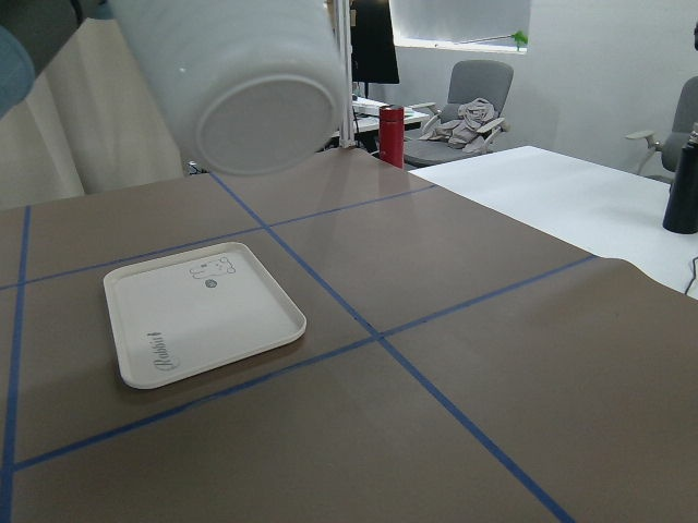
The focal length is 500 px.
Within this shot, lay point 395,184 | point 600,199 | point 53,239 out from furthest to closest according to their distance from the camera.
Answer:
point 600,199 → point 395,184 → point 53,239

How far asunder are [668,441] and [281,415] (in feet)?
1.192

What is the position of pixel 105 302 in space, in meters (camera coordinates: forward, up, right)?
(0.724, -0.061, -0.352)

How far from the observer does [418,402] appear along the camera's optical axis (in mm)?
517

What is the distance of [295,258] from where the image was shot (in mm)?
817

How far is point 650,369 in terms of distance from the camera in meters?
0.546

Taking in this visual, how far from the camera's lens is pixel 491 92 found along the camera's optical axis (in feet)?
9.482

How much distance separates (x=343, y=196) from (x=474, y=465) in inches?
27.81

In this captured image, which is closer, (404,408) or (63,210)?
(404,408)

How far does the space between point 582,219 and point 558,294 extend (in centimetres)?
55.5

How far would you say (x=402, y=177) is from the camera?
3.828ft

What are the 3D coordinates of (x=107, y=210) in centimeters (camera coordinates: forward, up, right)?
(104.9, 10.2, -50.5)

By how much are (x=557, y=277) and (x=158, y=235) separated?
2.242 ft

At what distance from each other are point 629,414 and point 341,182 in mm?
787

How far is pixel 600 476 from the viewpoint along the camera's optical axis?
431mm

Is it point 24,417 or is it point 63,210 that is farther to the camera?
point 63,210

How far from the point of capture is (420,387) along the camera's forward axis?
0.539 metres

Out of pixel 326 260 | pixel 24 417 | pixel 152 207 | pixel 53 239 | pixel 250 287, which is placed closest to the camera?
pixel 24 417

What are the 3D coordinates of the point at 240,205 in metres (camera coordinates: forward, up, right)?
(1.044, 0.113, -0.227)

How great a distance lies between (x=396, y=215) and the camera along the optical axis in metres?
0.962

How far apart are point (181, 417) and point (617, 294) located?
57.3cm

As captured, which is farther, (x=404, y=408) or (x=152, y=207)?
(x=152, y=207)

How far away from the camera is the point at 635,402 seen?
0.505 meters
